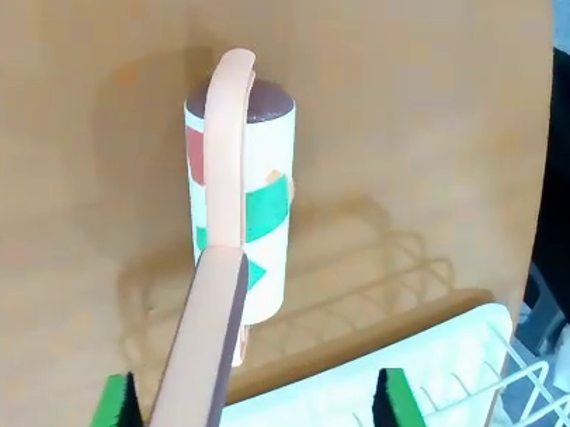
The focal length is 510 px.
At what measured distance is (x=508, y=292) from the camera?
36.2 cm

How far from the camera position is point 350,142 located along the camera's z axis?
0.245m

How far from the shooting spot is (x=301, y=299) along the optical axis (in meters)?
0.294

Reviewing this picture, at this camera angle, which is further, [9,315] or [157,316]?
[157,316]

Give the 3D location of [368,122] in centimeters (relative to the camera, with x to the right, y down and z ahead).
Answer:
(4.1, -4.4, 24.2)

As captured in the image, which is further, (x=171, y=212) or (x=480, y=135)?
(x=480, y=135)

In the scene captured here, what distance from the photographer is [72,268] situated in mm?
233

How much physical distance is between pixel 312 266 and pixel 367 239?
3.5 centimetres

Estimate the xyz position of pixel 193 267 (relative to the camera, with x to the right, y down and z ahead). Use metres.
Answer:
(-0.047, 0.028, 0.257)

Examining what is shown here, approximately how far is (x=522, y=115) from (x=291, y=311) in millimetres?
179

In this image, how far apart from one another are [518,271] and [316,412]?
0.184m

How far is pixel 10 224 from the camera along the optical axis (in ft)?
0.685

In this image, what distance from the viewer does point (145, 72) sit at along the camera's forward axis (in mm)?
196

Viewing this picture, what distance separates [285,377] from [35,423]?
6.77 inches

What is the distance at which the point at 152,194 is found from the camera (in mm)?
226

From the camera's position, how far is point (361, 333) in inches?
12.98

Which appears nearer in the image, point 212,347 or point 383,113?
point 212,347

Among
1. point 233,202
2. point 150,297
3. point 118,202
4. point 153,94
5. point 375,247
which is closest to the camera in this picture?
point 233,202

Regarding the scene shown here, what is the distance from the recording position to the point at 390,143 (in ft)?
0.830

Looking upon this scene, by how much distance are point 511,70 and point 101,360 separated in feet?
0.922

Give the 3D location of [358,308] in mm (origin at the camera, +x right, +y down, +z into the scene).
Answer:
(47, 59, 315)

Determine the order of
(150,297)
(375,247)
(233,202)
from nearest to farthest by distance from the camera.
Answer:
(233,202)
(150,297)
(375,247)

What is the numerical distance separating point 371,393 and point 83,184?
26.0 cm
